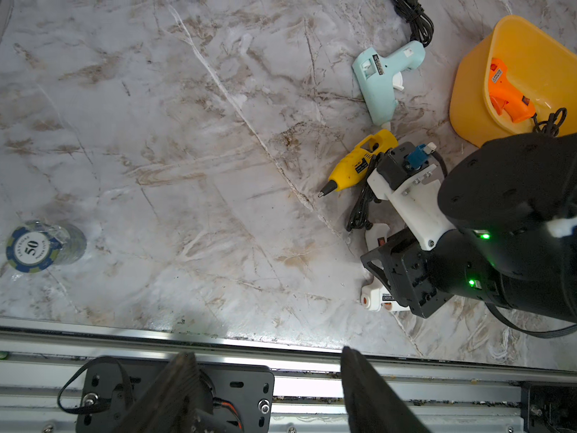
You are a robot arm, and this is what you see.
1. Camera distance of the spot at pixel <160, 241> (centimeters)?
26.7 centimeters
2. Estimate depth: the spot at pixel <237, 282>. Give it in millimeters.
288 millimeters
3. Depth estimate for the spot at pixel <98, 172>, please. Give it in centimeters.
25.5 centimeters
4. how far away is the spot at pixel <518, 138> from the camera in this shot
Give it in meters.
0.164 meters
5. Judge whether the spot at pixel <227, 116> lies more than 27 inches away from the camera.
no
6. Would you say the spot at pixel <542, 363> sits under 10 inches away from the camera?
no
